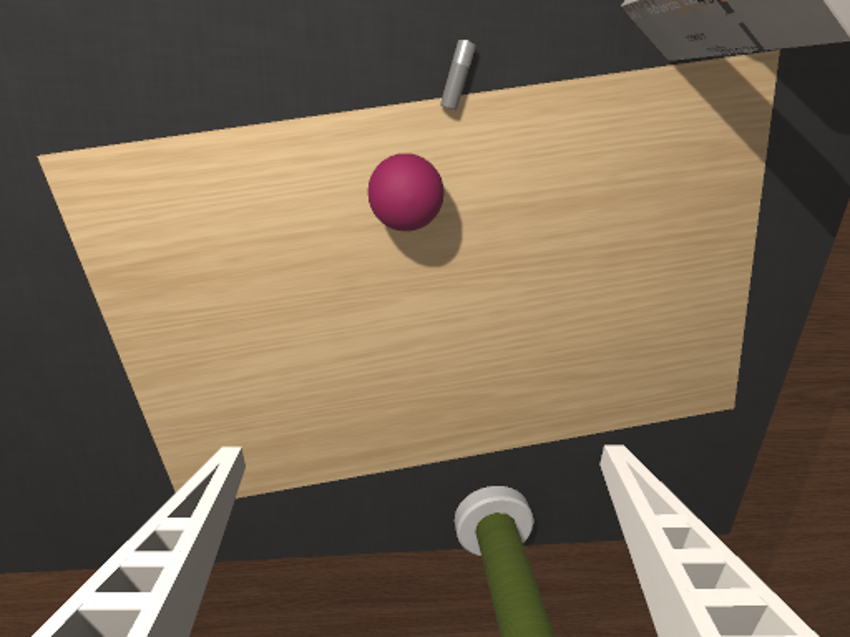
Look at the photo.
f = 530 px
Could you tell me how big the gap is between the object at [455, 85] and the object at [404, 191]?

2 in

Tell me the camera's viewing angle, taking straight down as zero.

24 deg

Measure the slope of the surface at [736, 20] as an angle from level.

90 deg

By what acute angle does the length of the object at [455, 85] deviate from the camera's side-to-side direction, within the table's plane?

73 deg

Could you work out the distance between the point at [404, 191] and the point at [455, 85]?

4 in

